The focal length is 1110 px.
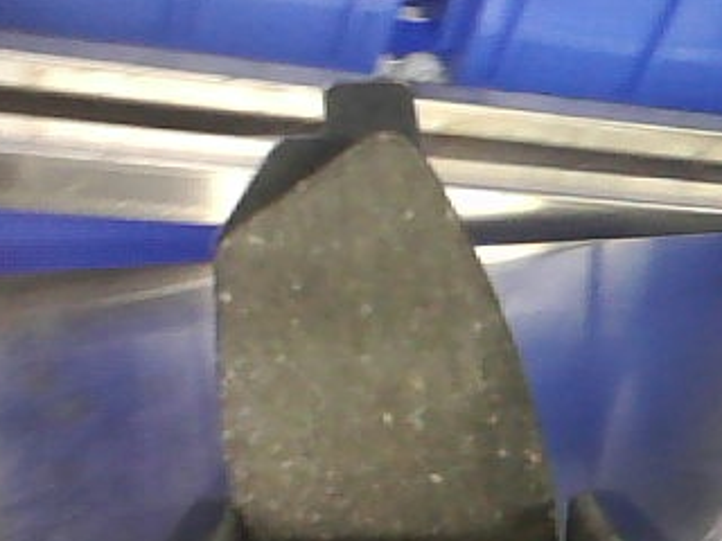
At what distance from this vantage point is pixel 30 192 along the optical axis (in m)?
0.597

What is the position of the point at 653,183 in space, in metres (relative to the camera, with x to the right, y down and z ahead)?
(0.184, -0.055, 0.695)

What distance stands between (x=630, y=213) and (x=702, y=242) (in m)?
0.047

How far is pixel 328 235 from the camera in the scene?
12.6 cm

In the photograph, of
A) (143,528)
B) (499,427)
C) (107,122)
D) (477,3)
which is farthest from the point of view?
(477,3)

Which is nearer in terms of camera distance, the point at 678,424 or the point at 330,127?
the point at 330,127

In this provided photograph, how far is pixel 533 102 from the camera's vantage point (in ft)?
2.291

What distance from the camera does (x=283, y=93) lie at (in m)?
0.637

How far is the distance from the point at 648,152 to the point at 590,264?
0.362 ft

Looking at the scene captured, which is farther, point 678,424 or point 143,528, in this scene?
point 678,424

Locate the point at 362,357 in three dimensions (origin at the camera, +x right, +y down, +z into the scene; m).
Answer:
(0.000, 0.010, 0.125)

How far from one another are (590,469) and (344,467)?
43.0 centimetres

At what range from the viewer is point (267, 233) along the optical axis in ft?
0.415

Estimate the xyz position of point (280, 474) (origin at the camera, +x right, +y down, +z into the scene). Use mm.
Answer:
(-9, 23, 125)

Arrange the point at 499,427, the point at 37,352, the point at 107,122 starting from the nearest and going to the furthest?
the point at 499,427
the point at 37,352
the point at 107,122

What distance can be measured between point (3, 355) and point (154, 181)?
123 mm

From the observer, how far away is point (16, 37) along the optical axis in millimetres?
597

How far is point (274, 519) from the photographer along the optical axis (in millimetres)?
125

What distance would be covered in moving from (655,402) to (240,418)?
0.478 meters

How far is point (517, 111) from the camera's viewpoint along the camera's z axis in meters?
0.682

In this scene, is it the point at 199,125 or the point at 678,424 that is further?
the point at 199,125

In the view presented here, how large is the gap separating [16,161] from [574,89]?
0.351m

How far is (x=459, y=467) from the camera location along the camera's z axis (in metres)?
0.124
